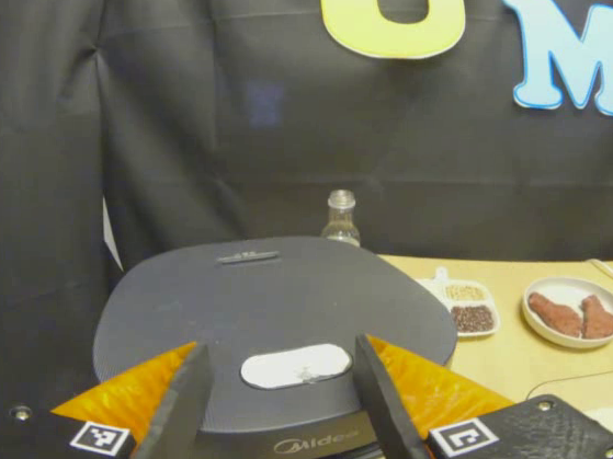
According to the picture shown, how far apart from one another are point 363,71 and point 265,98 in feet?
0.65

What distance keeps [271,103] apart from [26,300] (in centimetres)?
73.0

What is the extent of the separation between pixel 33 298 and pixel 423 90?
962 millimetres

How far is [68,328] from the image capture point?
690mm

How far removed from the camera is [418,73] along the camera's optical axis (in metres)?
0.56

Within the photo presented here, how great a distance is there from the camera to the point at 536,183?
614 millimetres

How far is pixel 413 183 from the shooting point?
0.67m

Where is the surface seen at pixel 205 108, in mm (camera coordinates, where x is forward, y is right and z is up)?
(649, -205, 275)

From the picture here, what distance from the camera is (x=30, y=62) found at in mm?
468

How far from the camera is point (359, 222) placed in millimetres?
726

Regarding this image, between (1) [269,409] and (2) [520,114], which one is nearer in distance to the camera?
(1) [269,409]

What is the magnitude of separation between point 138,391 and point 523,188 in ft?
2.45

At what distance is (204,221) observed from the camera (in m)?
0.78

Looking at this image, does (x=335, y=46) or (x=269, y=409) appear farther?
(x=335, y=46)

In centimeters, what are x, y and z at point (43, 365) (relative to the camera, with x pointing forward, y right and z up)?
(61.7, -62.5, -41.3)

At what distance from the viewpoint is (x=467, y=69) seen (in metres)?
0.55

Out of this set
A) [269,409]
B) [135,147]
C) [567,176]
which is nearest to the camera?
[269,409]

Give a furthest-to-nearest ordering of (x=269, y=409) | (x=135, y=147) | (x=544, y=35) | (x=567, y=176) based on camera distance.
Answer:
(x=135, y=147) > (x=567, y=176) > (x=544, y=35) > (x=269, y=409)

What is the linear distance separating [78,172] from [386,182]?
0.68 meters

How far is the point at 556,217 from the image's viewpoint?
0.63 metres

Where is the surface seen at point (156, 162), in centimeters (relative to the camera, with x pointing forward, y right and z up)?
(71.8, -33.7, 16.4)

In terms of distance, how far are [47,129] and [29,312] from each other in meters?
0.47
